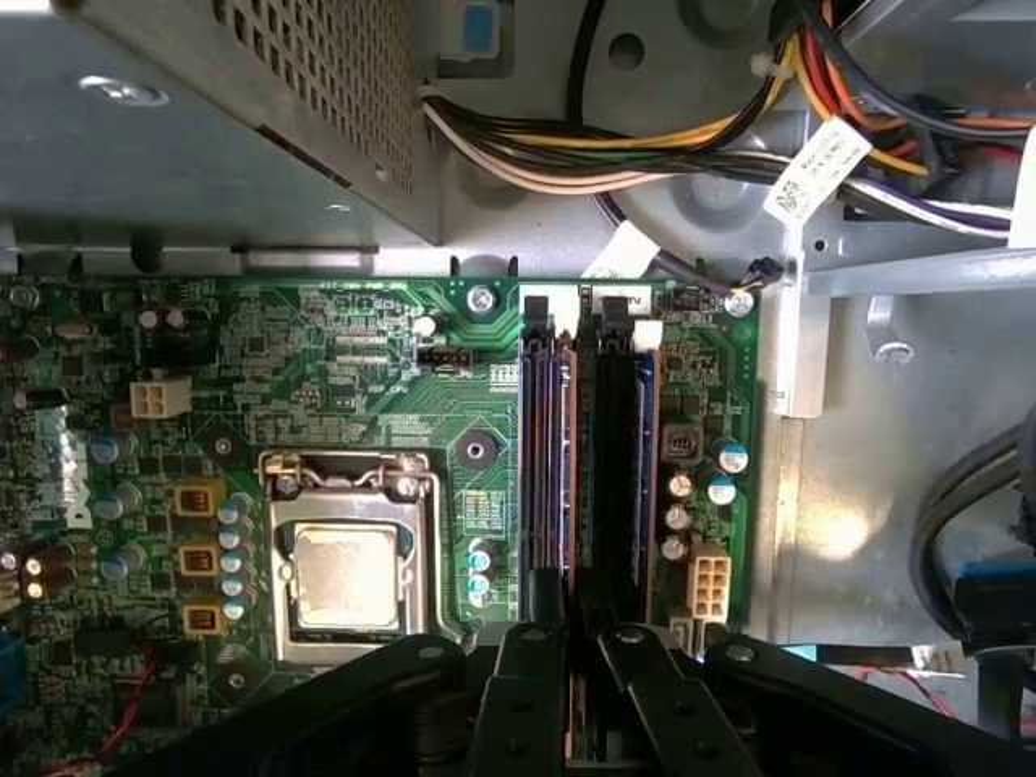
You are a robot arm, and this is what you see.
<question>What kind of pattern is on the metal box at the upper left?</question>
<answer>Its side is perforated with rows of small holes.</answer>
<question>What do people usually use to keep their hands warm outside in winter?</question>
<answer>Gloves or mittens</answer>
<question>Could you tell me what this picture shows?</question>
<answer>A black gripper reaches over a green circuit board inside an open metal computer case, with bundles of colourful wires near the top.</answer>
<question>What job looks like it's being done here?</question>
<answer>Working on a computer's memory modules</answer>
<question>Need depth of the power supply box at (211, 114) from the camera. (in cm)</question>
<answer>~5.9 cm</answer>
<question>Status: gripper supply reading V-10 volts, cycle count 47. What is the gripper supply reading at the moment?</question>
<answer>The gripper supply reading is V-10 volts.</answer>
